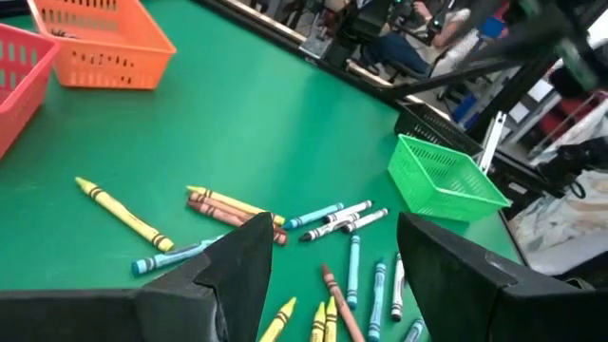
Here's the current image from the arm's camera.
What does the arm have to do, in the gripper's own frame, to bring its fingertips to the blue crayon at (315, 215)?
2 mm to the left; 89 mm down; 178 mm forward

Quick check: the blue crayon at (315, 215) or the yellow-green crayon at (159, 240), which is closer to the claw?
yellow-green crayon

